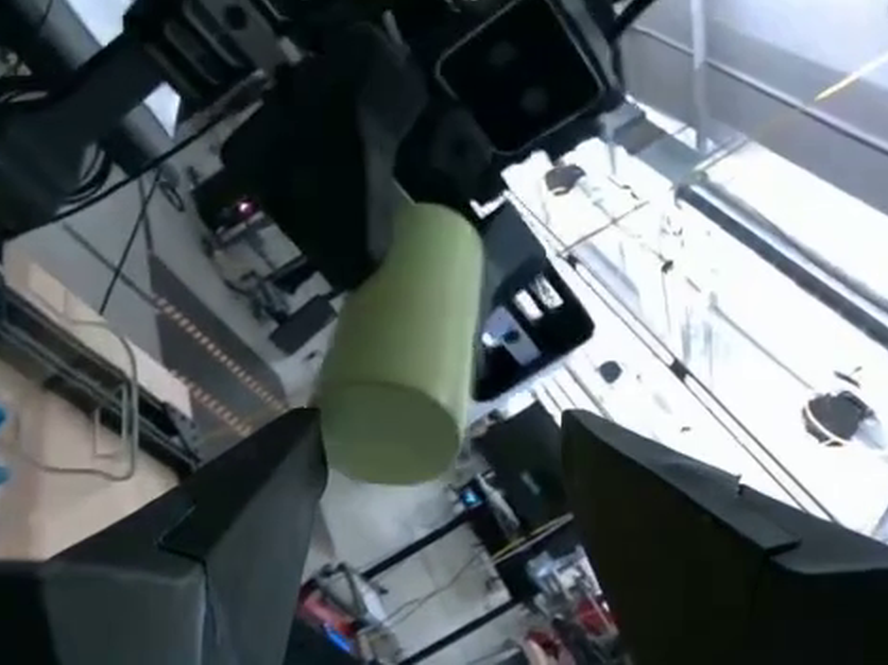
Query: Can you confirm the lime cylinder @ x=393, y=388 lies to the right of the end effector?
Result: No.
